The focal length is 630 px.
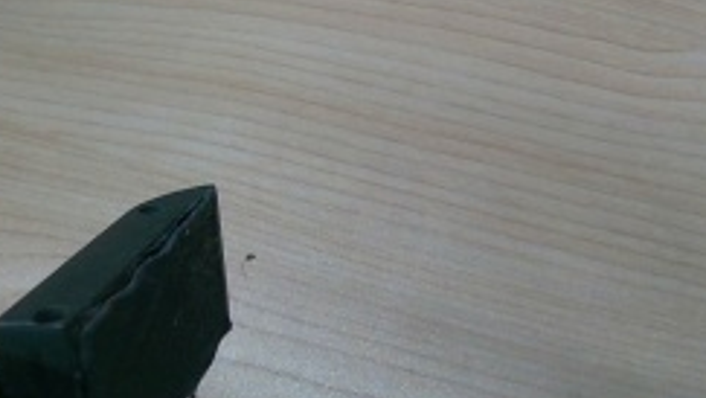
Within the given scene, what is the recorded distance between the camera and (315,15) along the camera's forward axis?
0.197m

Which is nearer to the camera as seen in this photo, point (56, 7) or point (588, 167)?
point (588, 167)

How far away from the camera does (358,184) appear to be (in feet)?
0.525

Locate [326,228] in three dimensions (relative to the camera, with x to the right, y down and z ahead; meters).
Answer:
(-0.006, 0.007, 0.154)

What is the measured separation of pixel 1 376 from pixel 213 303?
0.108 ft

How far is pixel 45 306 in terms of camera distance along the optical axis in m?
0.069

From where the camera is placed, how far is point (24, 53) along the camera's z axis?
203 mm

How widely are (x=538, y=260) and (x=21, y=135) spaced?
143 mm

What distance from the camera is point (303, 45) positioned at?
19.0cm

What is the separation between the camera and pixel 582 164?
0.154 metres

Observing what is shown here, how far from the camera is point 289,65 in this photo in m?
0.186

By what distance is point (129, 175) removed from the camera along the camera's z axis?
0.171 meters

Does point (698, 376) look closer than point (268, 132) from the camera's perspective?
Yes

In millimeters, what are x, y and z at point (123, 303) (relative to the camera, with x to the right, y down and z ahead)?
(-24, 11, 72)

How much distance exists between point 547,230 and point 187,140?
9.7 centimetres

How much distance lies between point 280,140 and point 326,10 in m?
0.052

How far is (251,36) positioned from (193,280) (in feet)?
0.402

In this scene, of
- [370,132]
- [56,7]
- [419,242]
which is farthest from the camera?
[56,7]

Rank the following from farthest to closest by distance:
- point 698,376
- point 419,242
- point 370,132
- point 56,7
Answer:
point 56,7
point 370,132
point 419,242
point 698,376

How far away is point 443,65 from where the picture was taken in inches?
7.03

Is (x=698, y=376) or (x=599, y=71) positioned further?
(x=599, y=71)

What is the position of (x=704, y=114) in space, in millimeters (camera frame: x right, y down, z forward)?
(93, -22, 157)
